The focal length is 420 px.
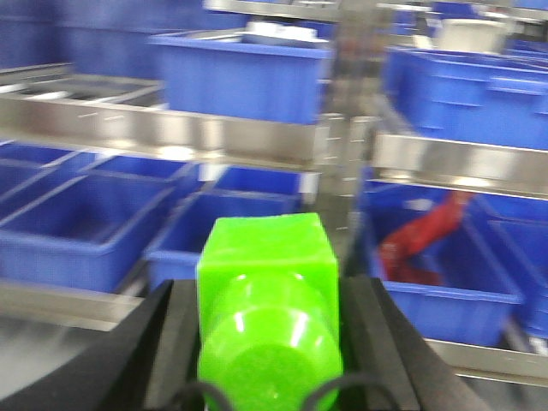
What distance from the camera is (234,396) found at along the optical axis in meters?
0.086

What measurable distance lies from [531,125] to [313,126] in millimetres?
455

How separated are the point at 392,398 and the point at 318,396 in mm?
16

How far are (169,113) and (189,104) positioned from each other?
2.01 inches

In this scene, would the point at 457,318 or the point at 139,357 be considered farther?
the point at 457,318

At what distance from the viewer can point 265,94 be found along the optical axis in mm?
897

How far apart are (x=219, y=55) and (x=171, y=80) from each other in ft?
0.445

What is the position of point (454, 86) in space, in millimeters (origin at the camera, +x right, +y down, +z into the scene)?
(397, -209, 885)

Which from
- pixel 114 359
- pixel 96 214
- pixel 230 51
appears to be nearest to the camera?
pixel 114 359

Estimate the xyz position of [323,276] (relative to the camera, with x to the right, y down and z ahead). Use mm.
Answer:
(14, 21, 100)

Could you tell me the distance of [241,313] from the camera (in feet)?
0.292

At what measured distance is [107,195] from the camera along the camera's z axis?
1297 mm

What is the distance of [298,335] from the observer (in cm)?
8.5

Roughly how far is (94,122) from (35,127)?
0.500 ft

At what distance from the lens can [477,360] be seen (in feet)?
3.293

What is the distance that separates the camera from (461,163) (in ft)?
2.943

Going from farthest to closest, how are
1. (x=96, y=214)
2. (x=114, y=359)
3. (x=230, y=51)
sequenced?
(x=96, y=214), (x=230, y=51), (x=114, y=359)

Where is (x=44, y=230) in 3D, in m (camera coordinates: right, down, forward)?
(-0.580, 0.117, 1.126)

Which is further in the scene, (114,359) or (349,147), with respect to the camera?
(349,147)

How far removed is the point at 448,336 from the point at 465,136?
49.7 centimetres

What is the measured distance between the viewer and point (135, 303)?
3.421ft

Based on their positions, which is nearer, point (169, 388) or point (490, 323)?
point (169, 388)

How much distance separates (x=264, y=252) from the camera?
0.104 m
